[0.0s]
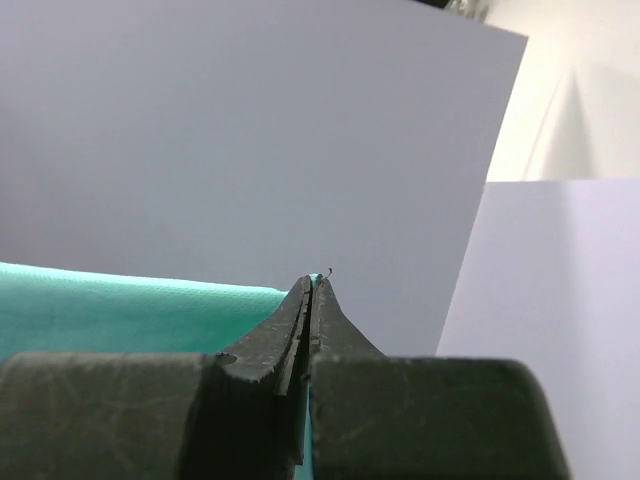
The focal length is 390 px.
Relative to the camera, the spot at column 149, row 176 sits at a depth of 848 mm.
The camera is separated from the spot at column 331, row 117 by 841 mm.
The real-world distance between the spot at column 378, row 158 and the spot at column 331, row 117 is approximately 134 mm.
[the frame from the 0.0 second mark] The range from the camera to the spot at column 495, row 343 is 747 mm.
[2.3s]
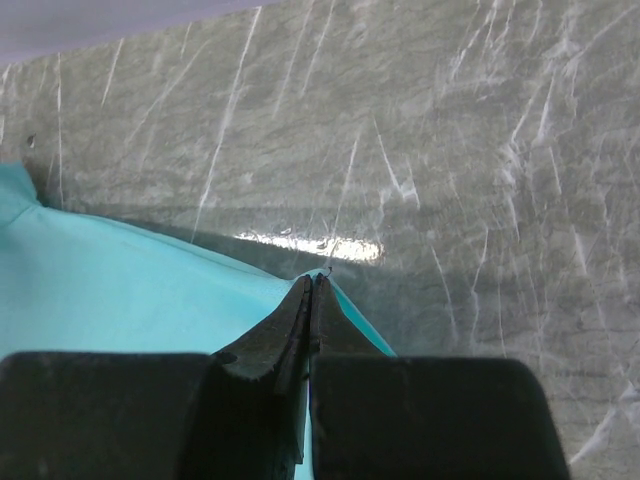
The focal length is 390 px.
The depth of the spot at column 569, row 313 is 206 mm.
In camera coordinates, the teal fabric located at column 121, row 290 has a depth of 351 mm.
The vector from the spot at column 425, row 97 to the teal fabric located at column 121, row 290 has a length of 301 mm.
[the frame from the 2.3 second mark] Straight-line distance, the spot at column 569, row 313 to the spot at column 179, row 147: 298 mm.
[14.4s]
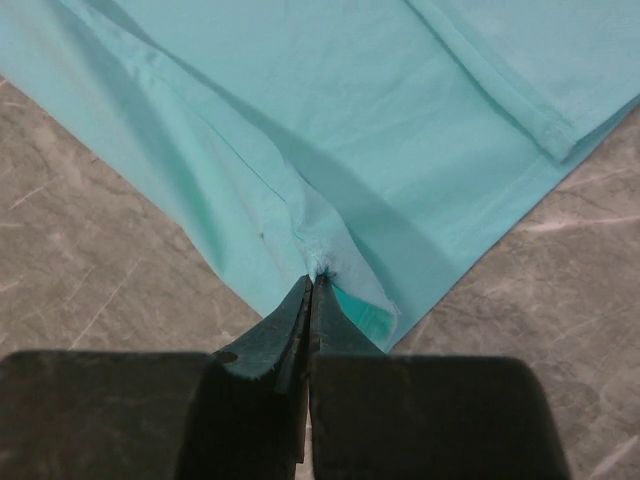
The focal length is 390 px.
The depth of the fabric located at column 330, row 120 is 229 mm.
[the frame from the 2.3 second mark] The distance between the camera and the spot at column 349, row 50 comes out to 265 mm.
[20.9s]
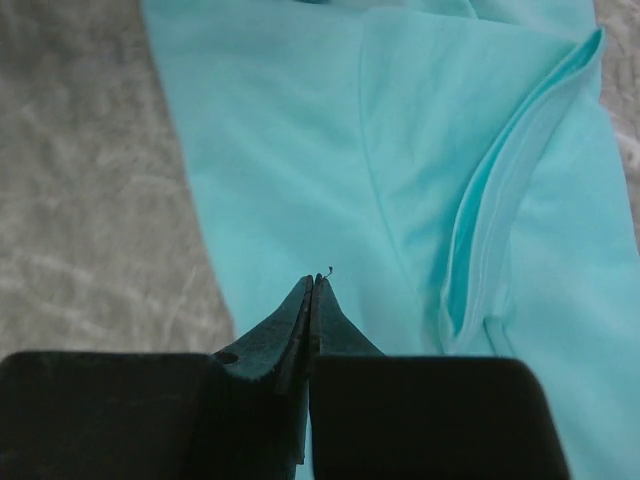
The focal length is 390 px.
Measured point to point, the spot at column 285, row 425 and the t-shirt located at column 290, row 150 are 166 mm apart.
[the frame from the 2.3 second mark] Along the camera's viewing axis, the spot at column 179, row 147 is 322 mm out.
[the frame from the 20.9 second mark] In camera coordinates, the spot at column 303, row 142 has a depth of 207 mm.
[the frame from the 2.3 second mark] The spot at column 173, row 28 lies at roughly 332 mm from the camera.
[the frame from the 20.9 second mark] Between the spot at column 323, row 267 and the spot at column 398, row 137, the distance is 81 mm.
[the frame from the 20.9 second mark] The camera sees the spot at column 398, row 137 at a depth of 201 mm.
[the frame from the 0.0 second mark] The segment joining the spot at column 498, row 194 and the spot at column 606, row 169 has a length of 695 mm.
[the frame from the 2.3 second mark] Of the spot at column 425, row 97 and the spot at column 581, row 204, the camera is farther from the spot at column 425, row 97.
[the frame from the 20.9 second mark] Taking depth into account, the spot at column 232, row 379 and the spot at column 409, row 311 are 186 mm apart.
